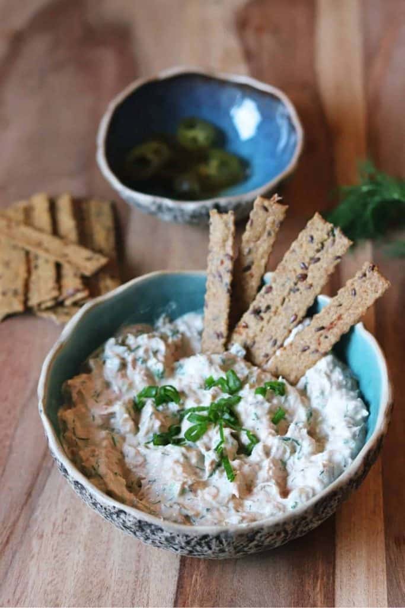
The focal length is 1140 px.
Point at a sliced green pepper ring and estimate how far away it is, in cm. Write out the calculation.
Position in the image: (220, 169)
Edge pixels: (198, 172), (243, 166)
Apparent size = sqrt((243 - 198)^2 + (172 - 166)^2) = 45 px
Actual size ≈ 2.4 cm
Depth = focal length * actual size / apparent size = 1140 * 2.4 / 45 = 60.8 cm
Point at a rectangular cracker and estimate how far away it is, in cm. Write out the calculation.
Position in the image: (290, 290)
Edge pixels: (248, 355), (332, 227)
Apparent size = sqrt((332 - 248)^2 + (355 - 227)^2) = 153 px
Actual size ≈ 6.4 cm
Depth = focal length * actual size / apparent size = 1140 * 6.4 / 153 = 47.7 cm
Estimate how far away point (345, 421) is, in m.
0.450
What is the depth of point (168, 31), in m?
0.719
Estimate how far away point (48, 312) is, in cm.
54.3
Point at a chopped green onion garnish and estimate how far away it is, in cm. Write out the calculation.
Position in the image: (225, 382)
Edge pixels: (204, 382), (241, 382)
Apparent size = 241 - 204 = 37 px
Actual size ≈ 1.5 cm
Depth = focal length * actual size / apparent size = 1140 * 1.5 / 37 = 46.2 cm
